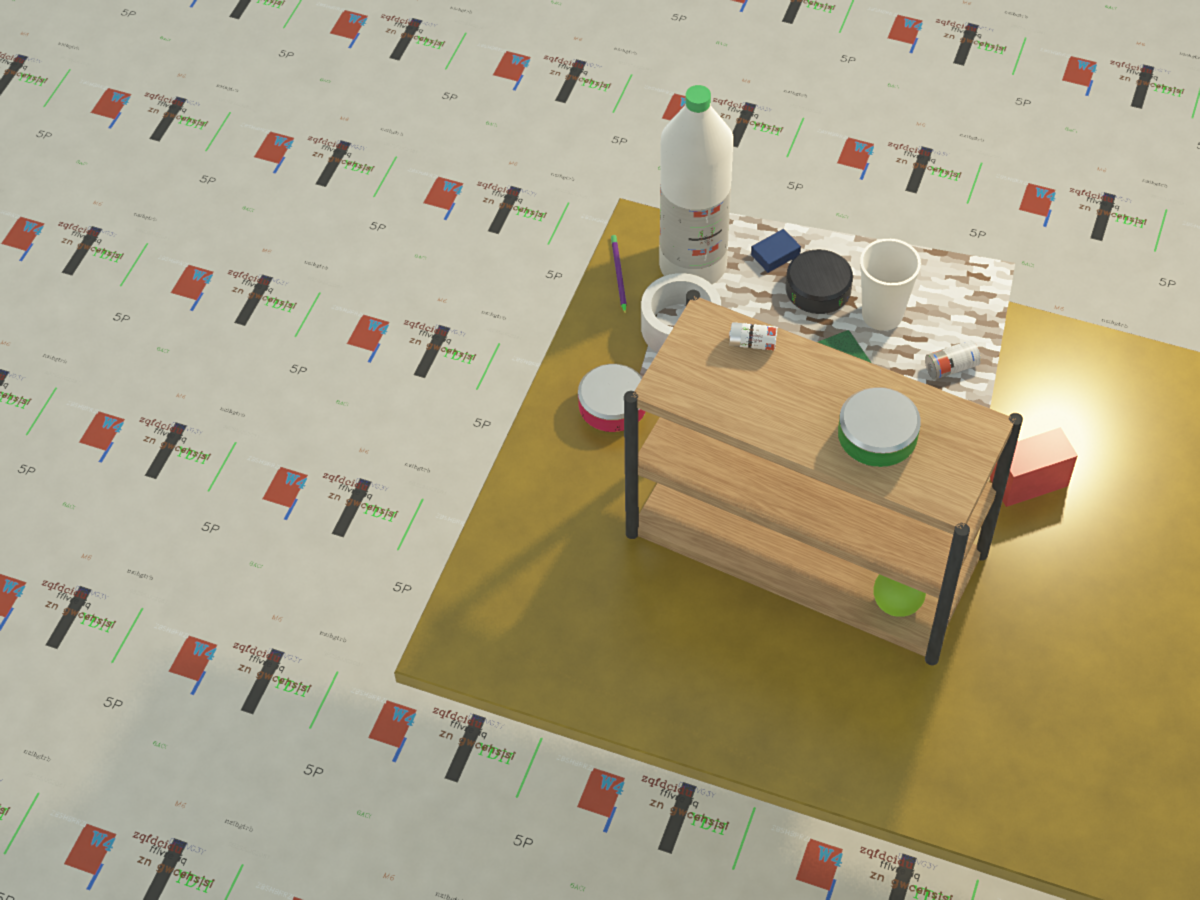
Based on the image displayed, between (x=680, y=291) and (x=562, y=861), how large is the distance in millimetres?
1033

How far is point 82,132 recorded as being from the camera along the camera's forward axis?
412.8 centimetres

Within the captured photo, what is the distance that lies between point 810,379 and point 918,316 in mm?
444

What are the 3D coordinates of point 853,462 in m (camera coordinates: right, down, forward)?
(0.268, 0.013, 2.207)

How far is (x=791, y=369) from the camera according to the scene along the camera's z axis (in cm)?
227.8

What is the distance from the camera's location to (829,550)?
231.1 cm

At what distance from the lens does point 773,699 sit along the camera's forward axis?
236.2 cm

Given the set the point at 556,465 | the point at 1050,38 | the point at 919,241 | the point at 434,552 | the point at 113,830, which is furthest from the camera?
the point at 1050,38

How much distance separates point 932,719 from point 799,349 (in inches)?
17.47

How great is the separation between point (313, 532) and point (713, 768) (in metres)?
1.432

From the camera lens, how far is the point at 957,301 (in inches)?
105.43

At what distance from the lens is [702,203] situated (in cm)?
256.1

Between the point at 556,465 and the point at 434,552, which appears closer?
the point at 556,465

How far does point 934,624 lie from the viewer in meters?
2.314

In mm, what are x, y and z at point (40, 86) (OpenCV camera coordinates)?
(-1125, -731, 4201)

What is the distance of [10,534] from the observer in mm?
3598

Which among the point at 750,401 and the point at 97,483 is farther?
the point at 97,483
